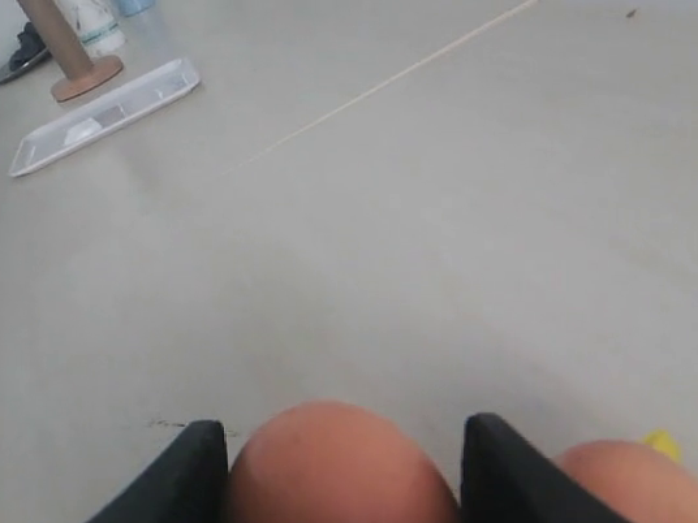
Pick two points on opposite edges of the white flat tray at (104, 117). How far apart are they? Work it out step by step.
Actual size ≈ 26.3 cm
Edges: (11, 161), (195, 69)
Size in pixels = √((195 - 11)² + (161 - 69)²) = 206 px
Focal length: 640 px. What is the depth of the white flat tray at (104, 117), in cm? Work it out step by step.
Depth = focal length · actual size / size in pixels = 640 · 26.3 / 206 = 81.7 cm
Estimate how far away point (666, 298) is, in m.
0.26
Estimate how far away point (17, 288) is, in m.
0.51
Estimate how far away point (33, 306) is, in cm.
47.5
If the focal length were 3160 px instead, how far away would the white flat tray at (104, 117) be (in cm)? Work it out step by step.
Depth = focal length · actual size / size in pixels = 3160 · 26.3 / 206 = 403.4 cm
